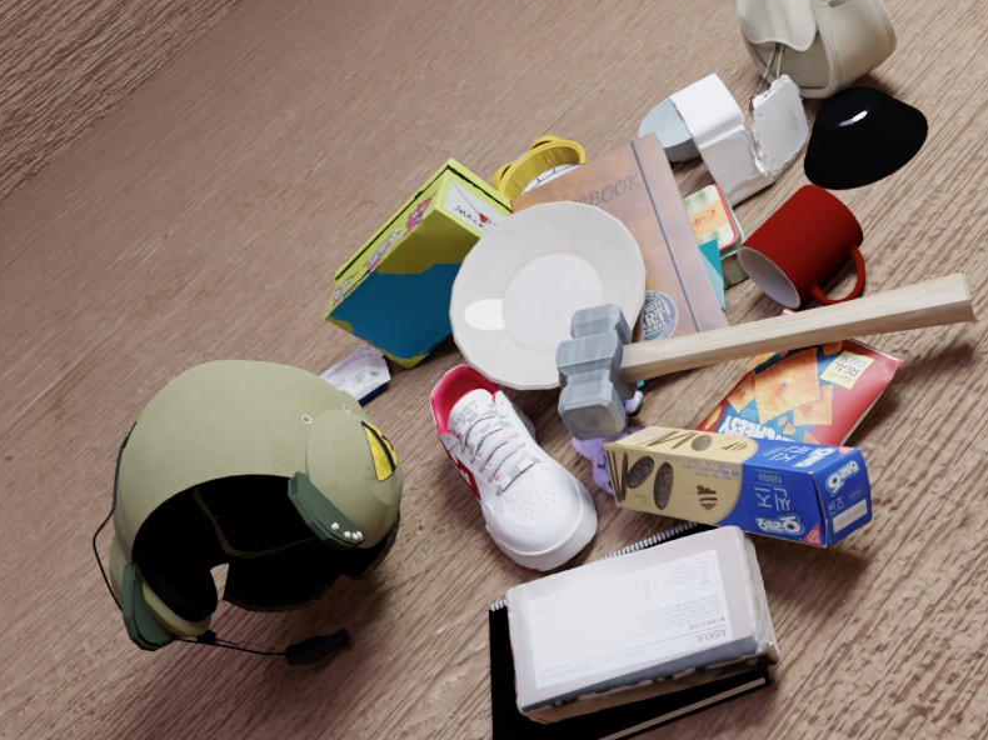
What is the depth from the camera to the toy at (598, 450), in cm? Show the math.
Edges: (572, 446), (643, 394)
True span parallel to the image plane ~ 7.5 cm
Span in the image = sqrt((643 - 572)**2 + (446 - 394)**2) = 88 px
Focal length ~ 1150 px
Distance = focal length * true span / span in the image = 1150 * 7.5 / 88 = 98.0 cm
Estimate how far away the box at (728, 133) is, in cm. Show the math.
Edges: (708, 75), (767, 187)
True span parallel to the image plane ~ 12.7 cm
Span in the image = sqrt((767 - 708)**2 + (187 - 75)**2) = 127 px
Distance = focal length * true span / span in the image = 1150 * 12.7 / 127 = 115.0 cm
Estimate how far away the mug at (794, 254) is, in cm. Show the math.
Edges: (775, 211), (860, 296)
True span parallel to the image plane ~ 10.4 cm
Span in the image = sqrt((860 - 775)**2 + (296 - 211)**2) = 120 px
Distance = focal length * true span / span in the image = 1150 * 10.4 / 120 = 99.7 cm
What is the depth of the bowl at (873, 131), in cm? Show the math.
Edges: (809, 136), (927, 136)
True span parallel to the image plane ~ 11.3 cm
Span in the image = 927 - 809 = 118 px
Distance = focal length * true span / span in the image = 1150 * 11.3 / 118 = 110.1 cm
